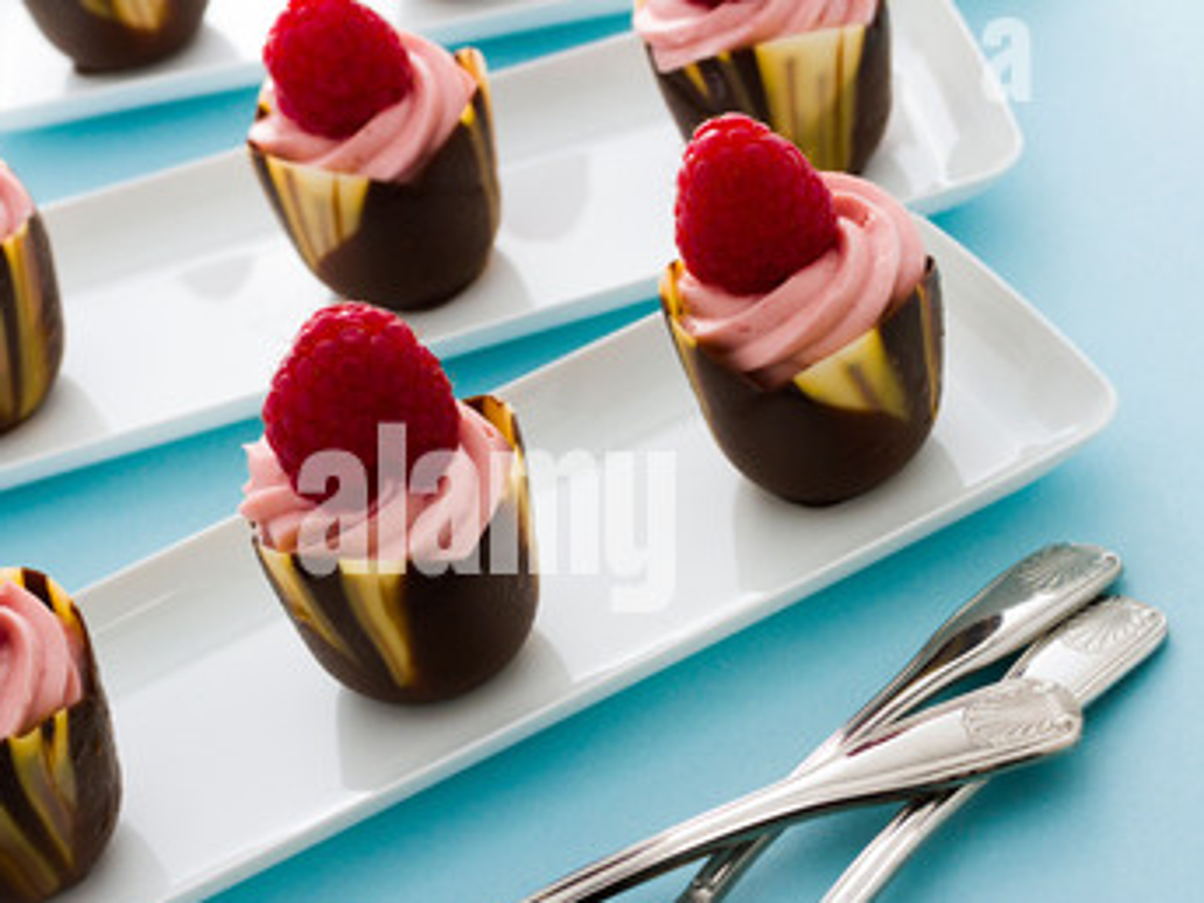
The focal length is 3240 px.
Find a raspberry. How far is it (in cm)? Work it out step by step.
Location: (358, 393)
Edges: (264, 407), (449, 386)
Apparent span = √((449 - 264)² + (407 - 386)²) = 186 px
Real span ≈ 2.5 cm
Depth = focal length × real span / apparent span = 3240 × 2.5 / 186 = 43.5 cm
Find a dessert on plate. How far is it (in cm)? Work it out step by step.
Location: (390, 512)
Edges: (327, 309), (449, 694)
Apparent span = √((449 - 327)² + (694 - 309)²) = 404 px
Real span ≈ 5.5 cm
Depth = focal length × real span / apparent span = 3240 × 5.5 / 404 = 44.1 cm
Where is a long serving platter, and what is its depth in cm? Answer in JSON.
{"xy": [376, 747], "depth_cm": 45.7}
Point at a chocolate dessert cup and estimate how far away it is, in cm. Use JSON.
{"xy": [1, 796], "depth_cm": 43.0}
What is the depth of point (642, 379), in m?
0.511
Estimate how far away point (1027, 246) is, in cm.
52.8
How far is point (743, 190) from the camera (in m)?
0.452
